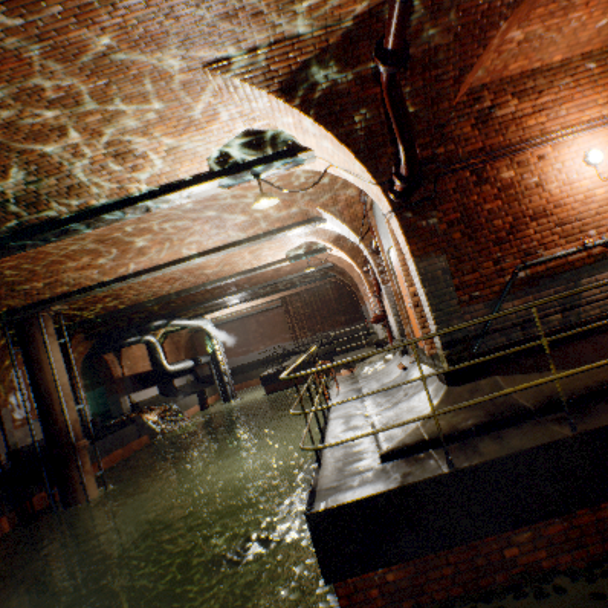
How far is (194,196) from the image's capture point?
7902 mm

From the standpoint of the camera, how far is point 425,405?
679 centimetres

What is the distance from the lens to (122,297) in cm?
1693

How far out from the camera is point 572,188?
272 inches

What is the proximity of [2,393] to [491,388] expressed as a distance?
59.3 ft

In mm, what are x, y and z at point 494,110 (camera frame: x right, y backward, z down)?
(2837, -7051, -2870)

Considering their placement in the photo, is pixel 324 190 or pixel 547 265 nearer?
pixel 547 265

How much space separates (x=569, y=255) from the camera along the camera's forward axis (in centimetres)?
689

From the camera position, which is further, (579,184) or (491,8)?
(579,184)

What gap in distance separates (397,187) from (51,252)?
24.5ft

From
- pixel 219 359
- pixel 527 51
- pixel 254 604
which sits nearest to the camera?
pixel 527 51

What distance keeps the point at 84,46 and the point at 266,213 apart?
713 cm

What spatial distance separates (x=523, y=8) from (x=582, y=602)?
21.4 feet

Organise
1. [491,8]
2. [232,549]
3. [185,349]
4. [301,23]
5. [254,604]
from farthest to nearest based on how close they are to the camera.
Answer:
[185,349]
[232,549]
[254,604]
[491,8]
[301,23]

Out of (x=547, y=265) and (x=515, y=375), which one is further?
(x=547, y=265)

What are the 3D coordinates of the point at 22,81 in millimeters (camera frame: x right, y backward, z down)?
(-2662, -4771, -2119)

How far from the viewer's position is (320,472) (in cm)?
602

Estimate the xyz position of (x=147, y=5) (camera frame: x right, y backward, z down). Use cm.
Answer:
(-129, -410, -249)

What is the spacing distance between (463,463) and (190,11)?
16.2 ft

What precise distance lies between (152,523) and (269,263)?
12883mm

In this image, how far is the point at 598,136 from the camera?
691 cm

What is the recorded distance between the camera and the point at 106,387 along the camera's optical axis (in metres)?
27.5

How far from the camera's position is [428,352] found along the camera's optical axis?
839 cm
